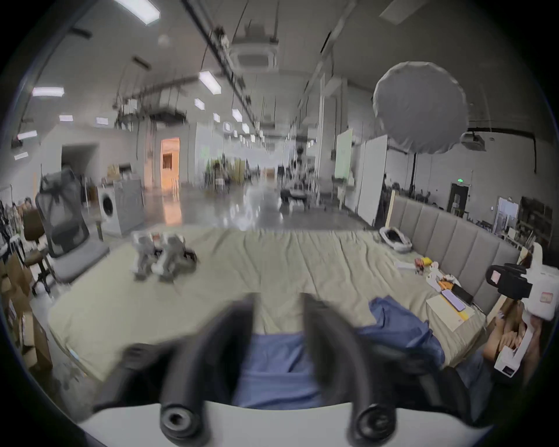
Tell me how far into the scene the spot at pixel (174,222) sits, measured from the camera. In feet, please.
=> 8.5 feet
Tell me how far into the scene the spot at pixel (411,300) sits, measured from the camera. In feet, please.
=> 1.7 feet
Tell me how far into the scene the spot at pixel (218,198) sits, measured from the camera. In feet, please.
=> 15.2 feet
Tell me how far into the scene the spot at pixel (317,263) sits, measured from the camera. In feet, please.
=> 2.6 feet
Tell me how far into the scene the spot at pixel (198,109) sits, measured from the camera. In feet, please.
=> 18.6 feet
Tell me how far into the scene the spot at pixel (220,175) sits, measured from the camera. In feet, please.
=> 20.3 feet
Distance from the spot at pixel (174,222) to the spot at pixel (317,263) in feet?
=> 9.0 feet
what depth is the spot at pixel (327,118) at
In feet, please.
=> 17.4 feet
